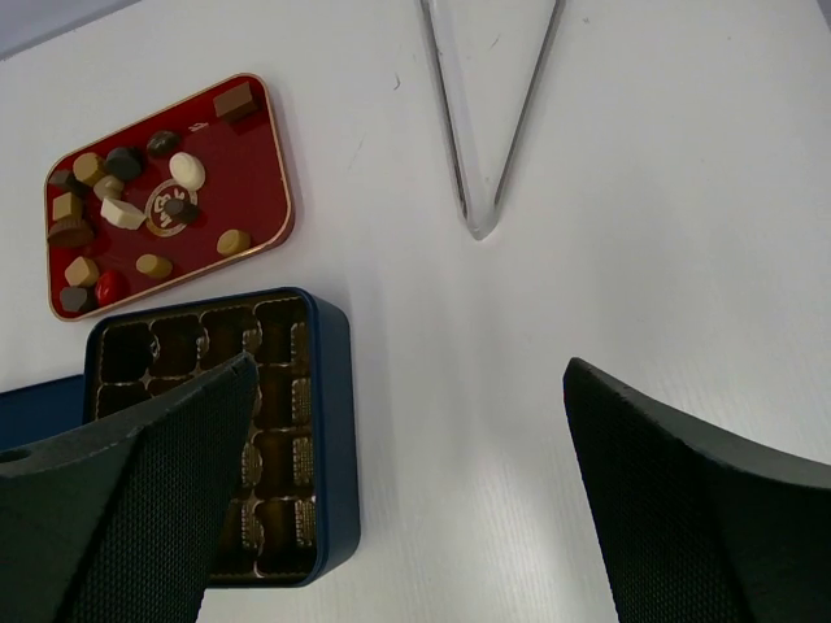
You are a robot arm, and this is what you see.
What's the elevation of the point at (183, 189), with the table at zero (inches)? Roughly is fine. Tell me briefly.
Its height is 0 inches.
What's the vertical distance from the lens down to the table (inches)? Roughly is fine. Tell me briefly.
It's 13 inches up.
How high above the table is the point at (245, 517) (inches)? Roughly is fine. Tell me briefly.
Its height is 1 inch.
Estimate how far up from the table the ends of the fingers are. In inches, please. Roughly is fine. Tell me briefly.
The tips are 8 inches up.
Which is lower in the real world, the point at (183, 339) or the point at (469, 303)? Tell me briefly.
The point at (469, 303) is lower.
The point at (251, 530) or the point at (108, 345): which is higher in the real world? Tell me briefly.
The point at (108, 345) is higher.
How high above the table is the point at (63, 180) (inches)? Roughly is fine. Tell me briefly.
It's 1 inch up.
